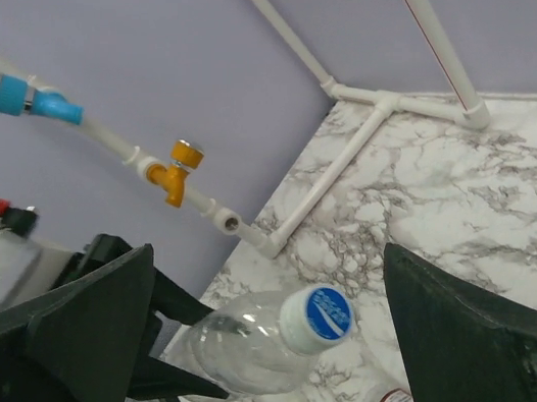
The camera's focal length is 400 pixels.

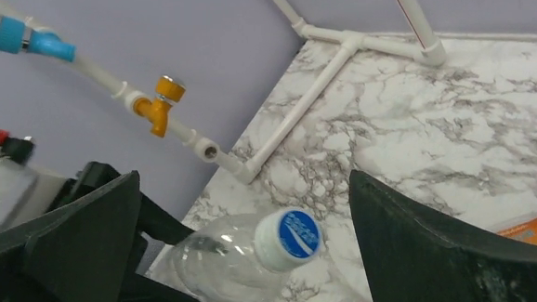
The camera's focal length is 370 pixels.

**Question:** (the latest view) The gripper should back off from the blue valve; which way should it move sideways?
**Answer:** right

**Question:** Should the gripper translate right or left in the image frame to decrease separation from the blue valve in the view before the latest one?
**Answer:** left

